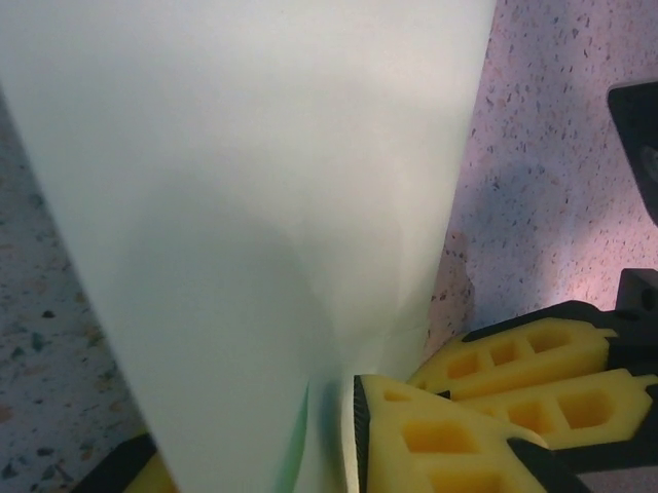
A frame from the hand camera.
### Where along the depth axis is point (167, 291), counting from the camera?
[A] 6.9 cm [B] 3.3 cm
[A] 6.9 cm

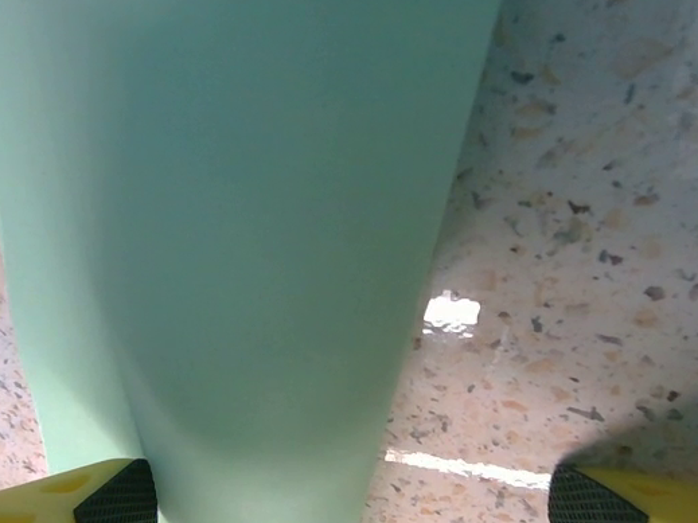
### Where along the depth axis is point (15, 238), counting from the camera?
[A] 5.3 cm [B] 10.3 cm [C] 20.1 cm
[B] 10.3 cm

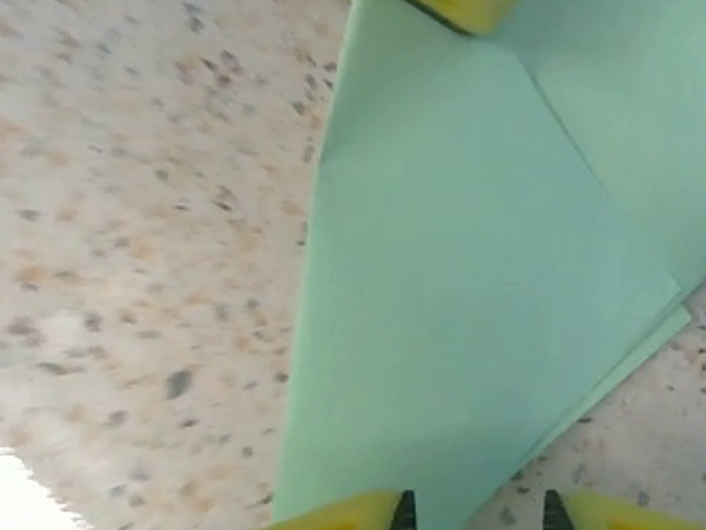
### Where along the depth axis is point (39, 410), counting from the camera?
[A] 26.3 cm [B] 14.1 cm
[B] 14.1 cm

